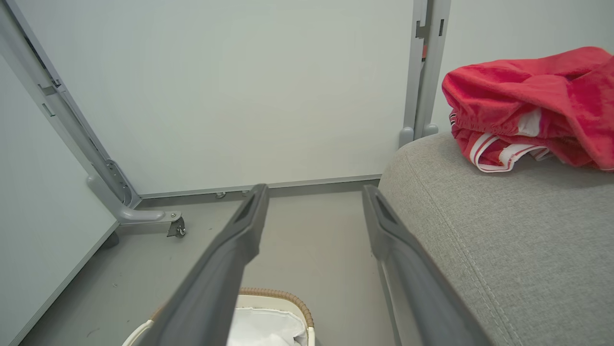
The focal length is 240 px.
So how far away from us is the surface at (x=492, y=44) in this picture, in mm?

approximately 554 mm

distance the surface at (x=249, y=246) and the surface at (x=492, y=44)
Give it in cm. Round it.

approximately 75 cm

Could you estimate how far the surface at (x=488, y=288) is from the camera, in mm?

approximately 206 mm

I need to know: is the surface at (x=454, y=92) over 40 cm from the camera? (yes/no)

no

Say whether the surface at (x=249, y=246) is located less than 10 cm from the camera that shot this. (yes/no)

yes

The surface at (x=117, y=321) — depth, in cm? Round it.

approximately 57 cm

